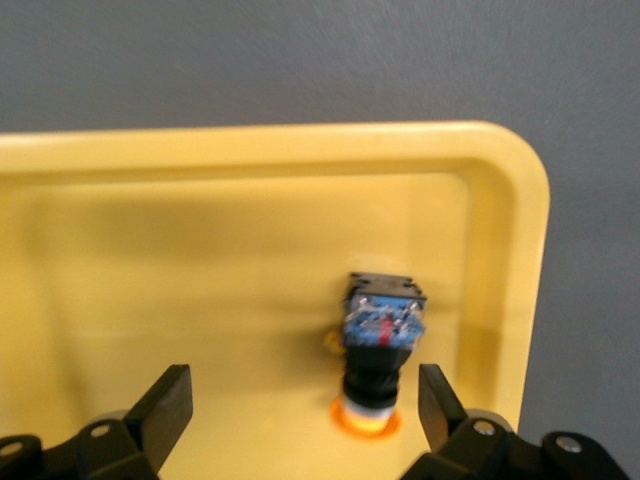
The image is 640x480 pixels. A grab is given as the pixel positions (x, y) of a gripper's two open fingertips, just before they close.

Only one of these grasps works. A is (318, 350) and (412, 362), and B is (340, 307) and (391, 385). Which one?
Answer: A

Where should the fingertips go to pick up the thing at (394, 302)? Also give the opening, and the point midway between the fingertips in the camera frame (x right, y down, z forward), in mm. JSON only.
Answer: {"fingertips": [[315, 343], [417, 352]], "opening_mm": 55, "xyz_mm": [23, 57, 205]}

